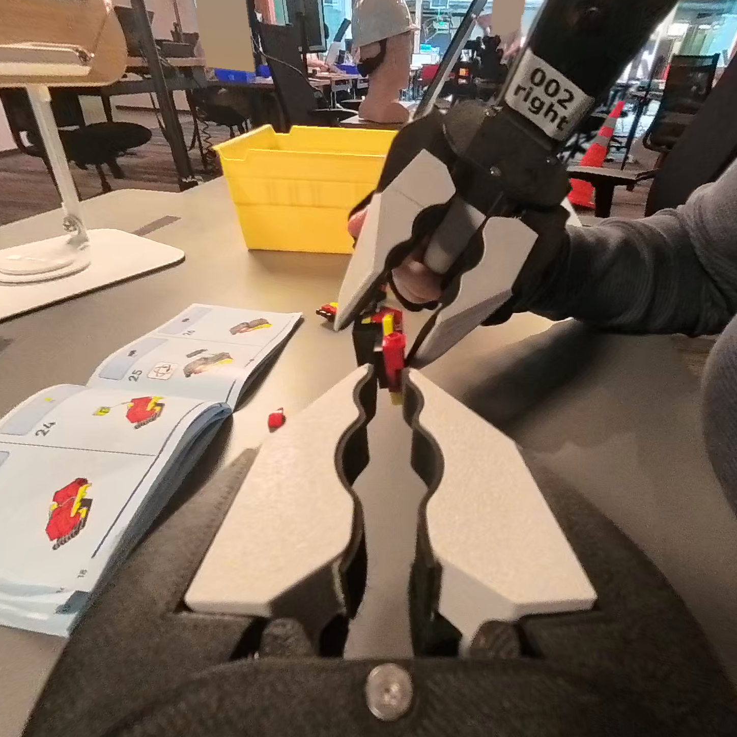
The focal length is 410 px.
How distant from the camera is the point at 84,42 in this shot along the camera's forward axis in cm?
43.3

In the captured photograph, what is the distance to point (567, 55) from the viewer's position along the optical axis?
0.191 m

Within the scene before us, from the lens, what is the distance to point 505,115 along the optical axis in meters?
0.229

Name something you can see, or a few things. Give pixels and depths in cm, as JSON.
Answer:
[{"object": "open instruction booklet", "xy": [81, 442], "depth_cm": 21.4}]

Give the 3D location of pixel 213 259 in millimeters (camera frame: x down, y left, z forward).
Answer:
(-116, 168, 481)

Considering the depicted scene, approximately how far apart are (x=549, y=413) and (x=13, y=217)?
3668 millimetres

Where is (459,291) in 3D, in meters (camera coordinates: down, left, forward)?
(-0.031, -0.039, 0.175)

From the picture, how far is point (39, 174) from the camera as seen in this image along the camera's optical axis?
379.9 cm

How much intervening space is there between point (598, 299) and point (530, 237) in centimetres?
15.7

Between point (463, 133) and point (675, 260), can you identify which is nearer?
point (463, 133)

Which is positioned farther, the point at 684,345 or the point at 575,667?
the point at 684,345

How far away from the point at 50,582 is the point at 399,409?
0.616 feet

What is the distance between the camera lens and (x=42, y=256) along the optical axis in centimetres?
45.7

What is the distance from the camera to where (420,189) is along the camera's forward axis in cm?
19.3

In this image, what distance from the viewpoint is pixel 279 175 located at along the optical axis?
451 millimetres

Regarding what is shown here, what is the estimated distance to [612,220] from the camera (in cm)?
33.4

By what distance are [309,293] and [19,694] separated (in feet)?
1.103

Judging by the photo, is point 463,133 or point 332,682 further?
point 463,133
